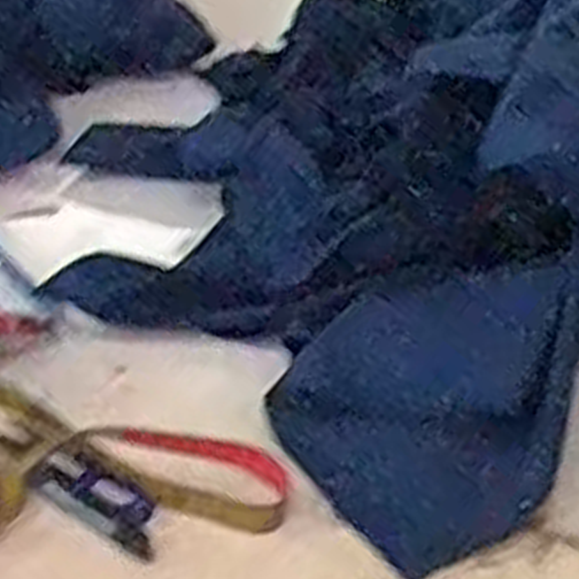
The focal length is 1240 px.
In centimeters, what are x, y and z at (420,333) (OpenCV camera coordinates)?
(6.8, 2.3, 65.4)

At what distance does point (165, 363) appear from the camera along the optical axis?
28.08 inches

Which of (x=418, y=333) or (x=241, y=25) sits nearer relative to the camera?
(x=418, y=333)

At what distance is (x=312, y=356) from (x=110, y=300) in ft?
0.460

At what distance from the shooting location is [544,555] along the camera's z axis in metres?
0.597

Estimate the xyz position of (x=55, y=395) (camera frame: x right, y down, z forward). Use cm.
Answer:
(-12.9, 5.9, 68.0)

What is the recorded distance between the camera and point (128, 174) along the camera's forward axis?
2.897 ft

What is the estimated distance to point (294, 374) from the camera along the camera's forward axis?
2.165 ft

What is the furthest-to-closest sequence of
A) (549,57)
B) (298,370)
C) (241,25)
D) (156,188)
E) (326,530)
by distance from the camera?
(241,25)
(156,188)
(549,57)
(298,370)
(326,530)

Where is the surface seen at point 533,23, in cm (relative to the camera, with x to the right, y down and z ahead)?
(15.2, -16.5, 78.6)

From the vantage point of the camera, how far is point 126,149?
2.936 feet

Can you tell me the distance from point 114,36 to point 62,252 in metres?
0.316

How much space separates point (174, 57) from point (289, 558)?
57.3 cm

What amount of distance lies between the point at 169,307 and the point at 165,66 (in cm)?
36.7

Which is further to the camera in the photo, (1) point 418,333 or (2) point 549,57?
(2) point 549,57

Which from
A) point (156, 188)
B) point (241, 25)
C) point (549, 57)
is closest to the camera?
point (549, 57)

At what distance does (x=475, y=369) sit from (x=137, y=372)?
0.194 metres

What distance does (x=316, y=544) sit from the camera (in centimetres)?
59.3

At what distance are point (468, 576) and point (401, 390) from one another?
101mm

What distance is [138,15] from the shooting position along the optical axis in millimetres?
1047

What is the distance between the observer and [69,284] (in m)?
0.729

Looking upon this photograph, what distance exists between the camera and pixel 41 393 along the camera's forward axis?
2.217 feet

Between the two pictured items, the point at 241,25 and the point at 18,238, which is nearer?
the point at 18,238
